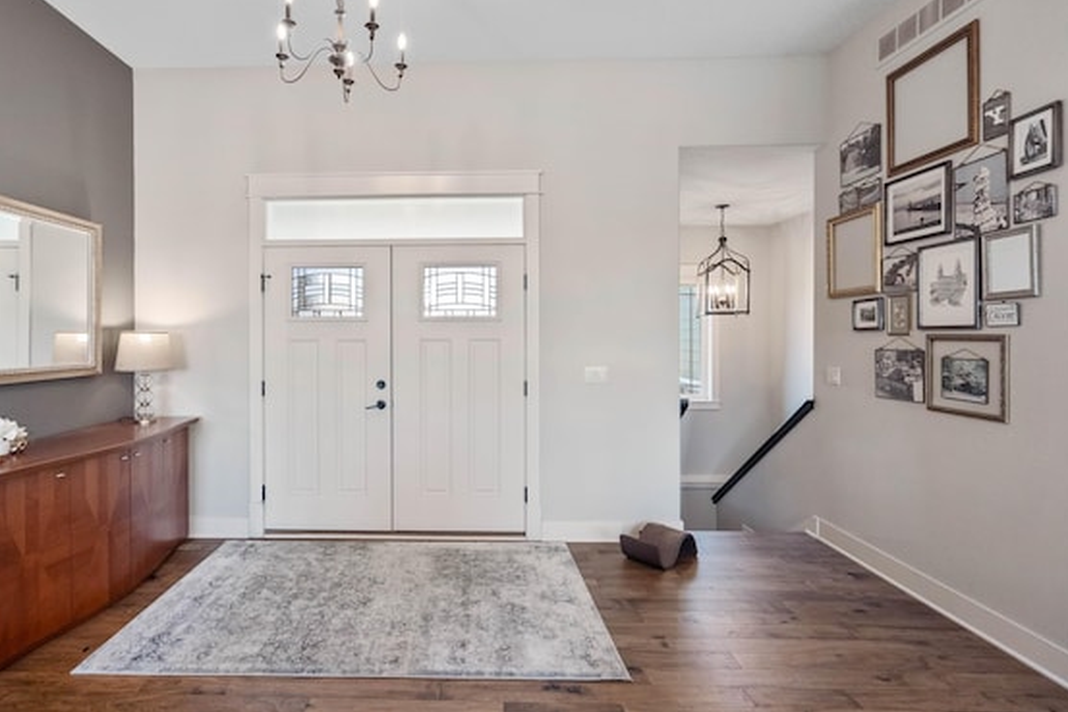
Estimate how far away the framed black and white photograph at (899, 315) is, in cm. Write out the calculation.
Opposite edges: (899, 294), (899, 336)
True span ~ 23.3 cm
Span in pixels = 336 - 294 = 42 px
Focal length ~ 530 px
Depth = focal length * true span / span in pixels = 530 * 23.3 / 42 = 294.0 cm
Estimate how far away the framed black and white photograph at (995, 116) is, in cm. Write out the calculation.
Opposite edges: (995, 90), (995, 138)
True span ~ 21.8 cm
Span in pixels = 138 - 90 = 48 px
Depth = focal length * true span / span in pixels = 530 * 21.8 / 48 = 240.7 cm
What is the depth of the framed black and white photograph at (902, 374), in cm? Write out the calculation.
Opposite edges: (899, 346), (899, 401)
True span ~ 30.7 cm
Span in pixels = 401 - 346 = 55 px
Depth = focal length * true span / span in pixels = 530 * 30.7 / 55 = 295.8 cm
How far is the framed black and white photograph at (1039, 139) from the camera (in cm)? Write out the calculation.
Opposite edges: (1060, 100), (1011, 178)
True span ~ 38.3 cm
Span in pixels = sqrt((1060 - 1011)**2 + (178 - 100)**2) = 92 px
Depth = focal length * true span / span in pixels = 530 * 38.3 / 92 = 220.6 cm
